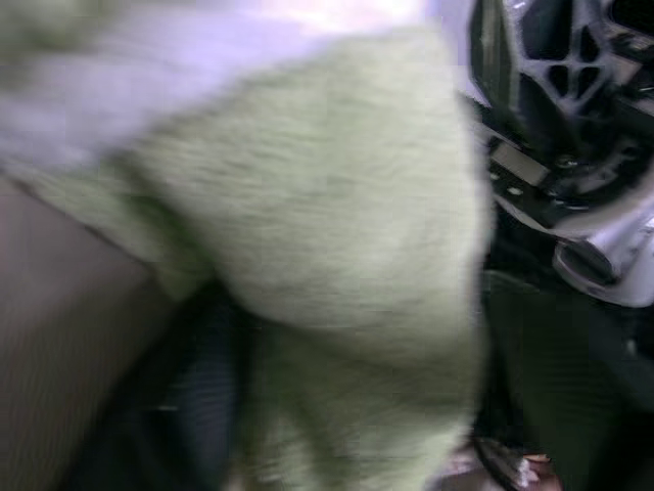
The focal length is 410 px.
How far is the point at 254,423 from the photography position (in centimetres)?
8.4

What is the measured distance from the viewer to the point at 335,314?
0.227 feet

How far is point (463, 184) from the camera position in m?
0.075

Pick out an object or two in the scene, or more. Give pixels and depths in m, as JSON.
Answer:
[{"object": "green terry cloth", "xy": [327, 257], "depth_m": 0.063}]

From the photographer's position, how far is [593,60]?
0.104m

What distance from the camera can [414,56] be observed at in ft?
0.207

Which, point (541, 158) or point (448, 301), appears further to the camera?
point (541, 158)

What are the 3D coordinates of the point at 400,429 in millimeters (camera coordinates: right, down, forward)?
(15, 37, 82)

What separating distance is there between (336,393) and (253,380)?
17 mm

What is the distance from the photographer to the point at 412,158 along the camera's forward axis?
0.066 m

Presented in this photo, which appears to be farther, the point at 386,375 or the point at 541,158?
the point at 541,158

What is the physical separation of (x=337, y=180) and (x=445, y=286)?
31mm

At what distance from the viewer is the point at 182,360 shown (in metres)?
0.063

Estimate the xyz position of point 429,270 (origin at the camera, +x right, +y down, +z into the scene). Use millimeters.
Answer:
(18, 4, 73)

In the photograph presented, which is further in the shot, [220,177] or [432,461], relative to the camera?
[432,461]

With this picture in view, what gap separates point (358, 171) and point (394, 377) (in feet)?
0.141

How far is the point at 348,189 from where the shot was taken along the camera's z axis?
2.43 inches

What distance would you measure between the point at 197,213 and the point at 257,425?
4.8cm
